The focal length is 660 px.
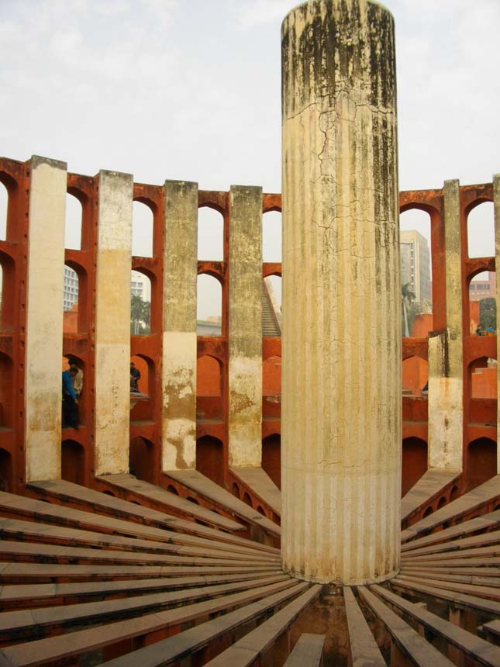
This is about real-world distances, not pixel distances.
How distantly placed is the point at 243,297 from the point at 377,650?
8898mm

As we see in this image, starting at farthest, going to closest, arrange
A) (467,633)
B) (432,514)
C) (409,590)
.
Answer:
1. (432,514)
2. (409,590)
3. (467,633)

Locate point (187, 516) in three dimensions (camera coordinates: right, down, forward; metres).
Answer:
(-0.92, 2.70, 9.81)

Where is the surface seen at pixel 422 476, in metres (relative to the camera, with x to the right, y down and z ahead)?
(3.31, 2.74, 12.68)

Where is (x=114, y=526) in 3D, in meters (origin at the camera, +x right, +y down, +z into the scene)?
(-1.81, 2.57, 8.84)

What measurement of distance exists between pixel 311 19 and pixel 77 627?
6227 millimetres

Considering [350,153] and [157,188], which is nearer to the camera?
[350,153]

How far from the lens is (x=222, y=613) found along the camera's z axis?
6.09 m

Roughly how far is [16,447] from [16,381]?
1.17 meters

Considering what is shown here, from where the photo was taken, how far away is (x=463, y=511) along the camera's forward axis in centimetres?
1000

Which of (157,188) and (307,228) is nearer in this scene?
(307,228)

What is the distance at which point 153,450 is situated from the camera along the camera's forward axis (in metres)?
13.3

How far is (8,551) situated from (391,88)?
264 inches

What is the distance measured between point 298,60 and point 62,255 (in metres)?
6.72

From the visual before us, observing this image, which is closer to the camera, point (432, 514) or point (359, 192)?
point (359, 192)

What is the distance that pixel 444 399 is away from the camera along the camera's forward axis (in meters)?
13.4

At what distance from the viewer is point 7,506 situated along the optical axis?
9.58m

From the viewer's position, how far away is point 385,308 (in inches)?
263

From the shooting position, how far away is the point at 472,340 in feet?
44.5

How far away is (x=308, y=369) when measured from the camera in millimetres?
6648

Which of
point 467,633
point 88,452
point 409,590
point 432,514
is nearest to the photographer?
point 467,633

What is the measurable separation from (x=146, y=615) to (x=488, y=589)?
329cm

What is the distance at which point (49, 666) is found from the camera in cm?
527
